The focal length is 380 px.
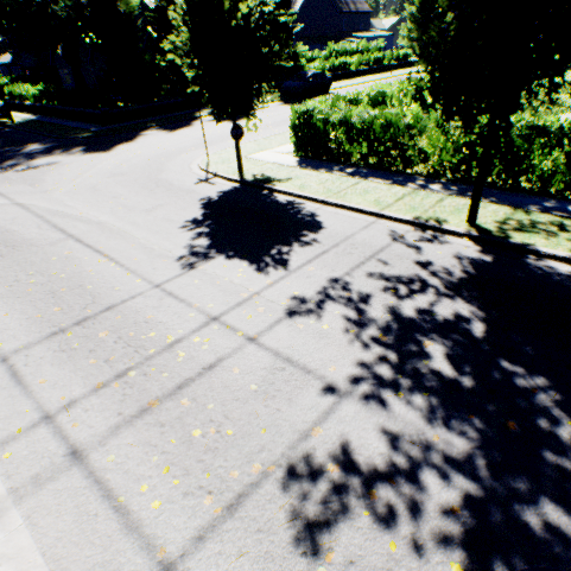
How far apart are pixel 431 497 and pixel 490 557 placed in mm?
647

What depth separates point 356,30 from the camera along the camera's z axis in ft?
225

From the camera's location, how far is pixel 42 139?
74.7ft

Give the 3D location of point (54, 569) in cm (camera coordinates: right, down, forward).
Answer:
(-210, 258, 336)

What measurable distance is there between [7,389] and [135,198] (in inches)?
321

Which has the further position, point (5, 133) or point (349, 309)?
point (5, 133)

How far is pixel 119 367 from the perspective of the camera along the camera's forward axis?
561 centimetres

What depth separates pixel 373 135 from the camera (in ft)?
41.2

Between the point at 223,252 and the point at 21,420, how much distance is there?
4.93m

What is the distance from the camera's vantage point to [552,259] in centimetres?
736

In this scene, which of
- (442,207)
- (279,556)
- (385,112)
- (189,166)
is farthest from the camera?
(189,166)

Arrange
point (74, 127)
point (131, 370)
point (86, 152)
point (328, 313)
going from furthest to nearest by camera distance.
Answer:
1. point (74, 127)
2. point (86, 152)
3. point (328, 313)
4. point (131, 370)

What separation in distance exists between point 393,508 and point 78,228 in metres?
10.3

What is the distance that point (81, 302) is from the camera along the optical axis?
23.8 feet

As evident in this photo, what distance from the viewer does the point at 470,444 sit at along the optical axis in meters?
4.08

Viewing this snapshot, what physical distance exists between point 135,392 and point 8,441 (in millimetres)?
1504

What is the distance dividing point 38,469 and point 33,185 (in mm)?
13286

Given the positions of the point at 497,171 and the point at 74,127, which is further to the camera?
the point at 74,127

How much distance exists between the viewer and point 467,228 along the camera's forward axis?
8557mm

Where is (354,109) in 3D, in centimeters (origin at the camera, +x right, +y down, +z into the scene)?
(242, -608, 1354)

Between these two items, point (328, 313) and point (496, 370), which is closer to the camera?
point (496, 370)

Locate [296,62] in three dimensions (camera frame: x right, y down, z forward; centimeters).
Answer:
(102, -1972, 3498)

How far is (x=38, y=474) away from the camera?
4.21 m
